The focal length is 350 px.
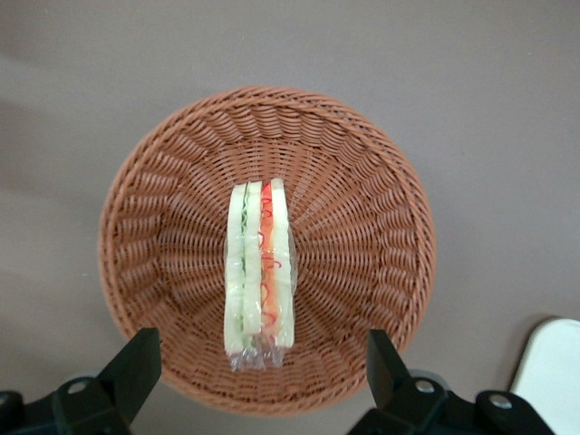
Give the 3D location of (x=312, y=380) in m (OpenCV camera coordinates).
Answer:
(0.019, 0.150, 0.334)

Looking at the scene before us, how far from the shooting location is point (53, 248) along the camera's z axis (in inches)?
13.99

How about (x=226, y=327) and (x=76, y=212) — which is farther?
(x=76, y=212)

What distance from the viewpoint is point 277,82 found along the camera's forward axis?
0.338 metres

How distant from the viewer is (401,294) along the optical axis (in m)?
0.321

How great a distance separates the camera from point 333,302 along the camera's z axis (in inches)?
13.73

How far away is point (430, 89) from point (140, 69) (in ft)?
0.918

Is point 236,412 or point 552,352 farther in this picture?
point 552,352

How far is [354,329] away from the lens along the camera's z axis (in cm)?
34.7

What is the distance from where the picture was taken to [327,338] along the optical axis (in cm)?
35.5

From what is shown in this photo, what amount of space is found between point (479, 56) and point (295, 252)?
25.9 centimetres

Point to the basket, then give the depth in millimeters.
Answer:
(363, 236), 343 millimeters

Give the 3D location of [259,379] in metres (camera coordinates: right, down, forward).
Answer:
(-0.032, 0.153, 0.341)

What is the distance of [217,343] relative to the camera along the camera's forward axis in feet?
1.155

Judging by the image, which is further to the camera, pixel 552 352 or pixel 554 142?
pixel 552 352

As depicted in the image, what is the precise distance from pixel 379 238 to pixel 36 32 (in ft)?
1.246

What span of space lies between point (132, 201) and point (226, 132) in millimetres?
102

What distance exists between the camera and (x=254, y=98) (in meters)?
0.287

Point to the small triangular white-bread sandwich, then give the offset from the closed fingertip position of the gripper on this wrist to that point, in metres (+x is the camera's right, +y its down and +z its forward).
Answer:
(256,279), offset (-0.015, -0.010, 0.095)
